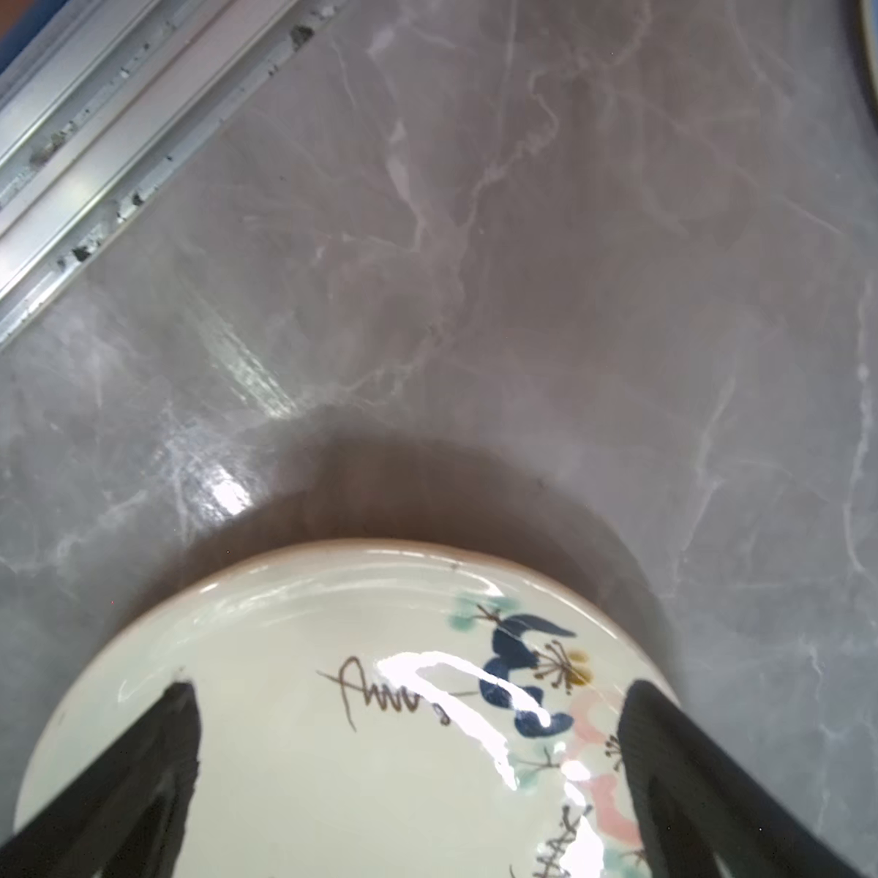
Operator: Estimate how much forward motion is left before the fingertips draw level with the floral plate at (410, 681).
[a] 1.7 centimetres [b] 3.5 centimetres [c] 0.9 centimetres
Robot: [b] 3.5 centimetres
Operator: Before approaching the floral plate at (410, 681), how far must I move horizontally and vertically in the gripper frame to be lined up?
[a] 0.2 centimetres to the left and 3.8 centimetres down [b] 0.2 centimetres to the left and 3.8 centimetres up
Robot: [a] 0.2 centimetres to the left and 3.8 centimetres down
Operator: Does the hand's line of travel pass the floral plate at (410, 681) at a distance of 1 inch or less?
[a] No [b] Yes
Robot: [a] No
